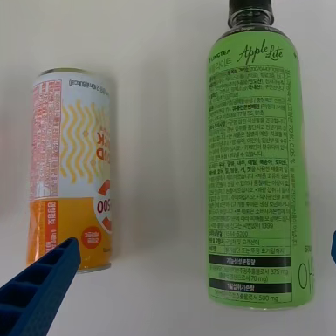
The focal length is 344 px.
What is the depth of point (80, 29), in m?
0.290
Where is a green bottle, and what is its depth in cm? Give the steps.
Location: (254, 158)
Edges: (206, 147), (305, 145)
Span in pixels = √((305 - 206)² + (147 - 145)²) = 99 px
Real span ≈ 5.9 cm
Distance from the camera = focal length × real span / span in pixels = 344 × 5.9 / 99 = 20.5 cm
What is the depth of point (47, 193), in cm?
20.7
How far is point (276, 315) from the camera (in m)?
0.230
